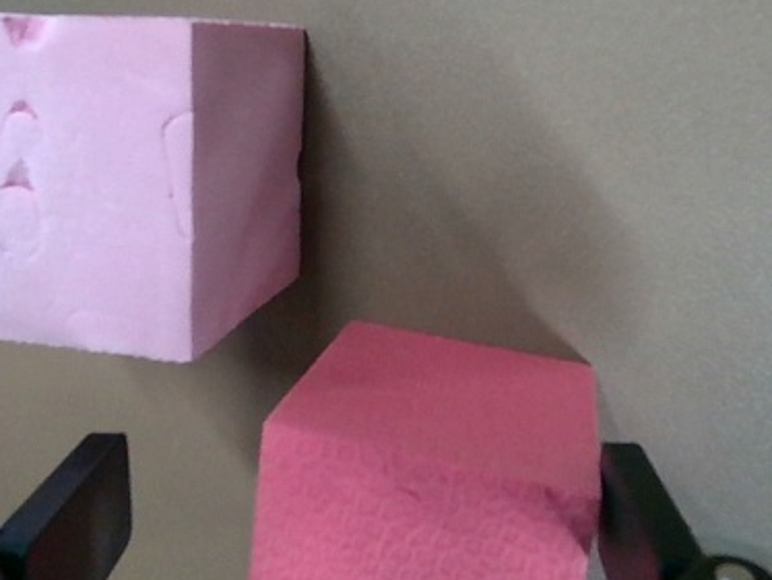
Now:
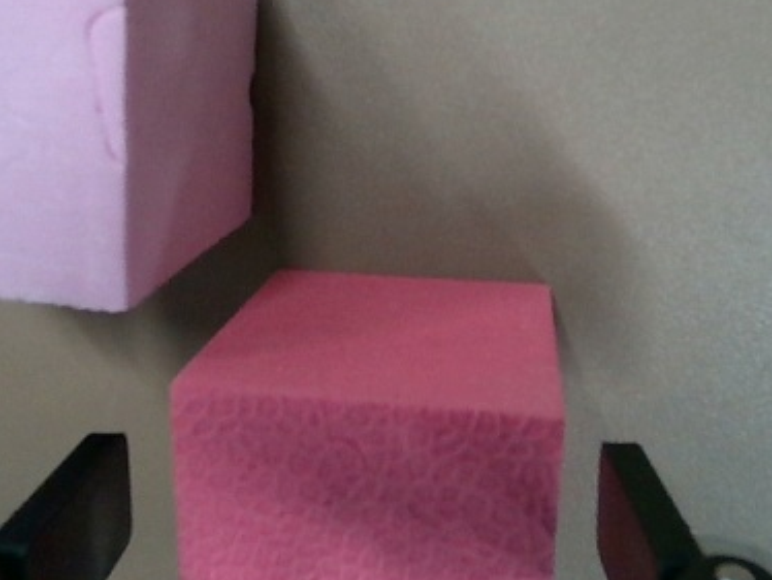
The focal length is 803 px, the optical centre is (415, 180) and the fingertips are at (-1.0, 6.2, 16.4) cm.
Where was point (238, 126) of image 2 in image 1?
[287, 201]
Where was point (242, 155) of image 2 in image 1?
[291, 225]
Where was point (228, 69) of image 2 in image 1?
[278, 152]
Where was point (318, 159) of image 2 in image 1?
[358, 226]
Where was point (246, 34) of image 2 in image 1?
[294, 120]
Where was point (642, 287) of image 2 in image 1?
[660, 312]
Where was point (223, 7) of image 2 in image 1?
[274, 100]
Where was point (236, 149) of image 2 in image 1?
[285, 220]
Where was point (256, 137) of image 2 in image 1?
[303, 208]
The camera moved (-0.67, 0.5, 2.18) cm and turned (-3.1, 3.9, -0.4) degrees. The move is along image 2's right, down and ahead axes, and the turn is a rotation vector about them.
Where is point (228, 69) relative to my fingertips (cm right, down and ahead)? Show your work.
In image 1: (278, 152)
Lens distortion: small
Corrected for the turn = (278, 152) rotated by (3.1, -3.9, 0.4) degrees = (221, 106)
Shift in y = 106 - 69 = 37 px
Pixels from centre = 106 - 180 = -74 px
Depth = (focal length * move down - pixels from centre * move ahead) / shift = (803 * 0.5 - (-74) * 2.18) / 37 = (401.5 - (-161.32)) / 37 = 562.82 / 37 = 15.2 cm
Right of the camera = (x - centre x) * depth / focal length = (228 - 415) * 15.2 / 803 = -3.5 cm
Down from the camera = (y - centre y) * depth / focal length = (69 - 180) * 15.2 / 803 = -2.1 cm
Offset = (right, down, depth) - fingertips = (-3.5, -2.1, 15.2) - (-1.0, 6.2, 16.4) = (-2.5, -8.3, -1.2) cm
Between the fingers? no
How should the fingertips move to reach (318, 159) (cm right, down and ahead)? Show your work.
In image 1: (358, 226)
Lens distortion: small
Corrected for the turn = (358, 226) rotated by (3.1, -3.9, 0.4) degrees = (303, 182)
Shift in y = 182 - 159 = 23 px
Pixels from centre = 182 - 180 = 2 px
Depth = (focal length * move down - pixels from centre * move ahead) / shift = (803 * 0.5 - 2 * 2.18) / 23 = (401.5 - 4.36) / 23 = 397.14 / 23 = 17.3 cm
Right of the camera = (x - centre x) * depth / focal length = (318 - 415) * 17.3 / 803 = -2.1 cm
Down from the camera = (y - centre y) * depth / focal length = (159 - 180) * 17.3 / 803 = -0.5 cm
Offset = (right, down, depth) - fingertips = (-2.1, -0.5, 17.3) - (-1.0, 6.2, 16.4) = (-1.1, -6.7, 0.9) cm
Between the fingers? no
